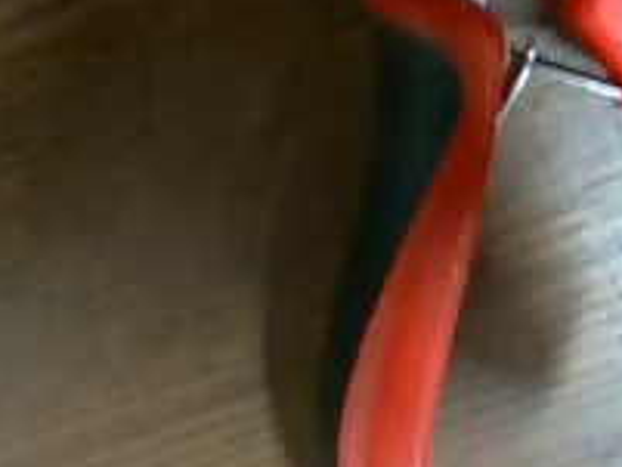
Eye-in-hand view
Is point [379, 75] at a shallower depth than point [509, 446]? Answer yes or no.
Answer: yes
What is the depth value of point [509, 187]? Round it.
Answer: 11 centimeters
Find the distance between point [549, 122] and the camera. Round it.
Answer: 10 centimeters
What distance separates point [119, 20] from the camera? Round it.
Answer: 9 centimeters
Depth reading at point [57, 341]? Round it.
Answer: 11 centimeters
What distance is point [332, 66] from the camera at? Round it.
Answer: 10 centimeters
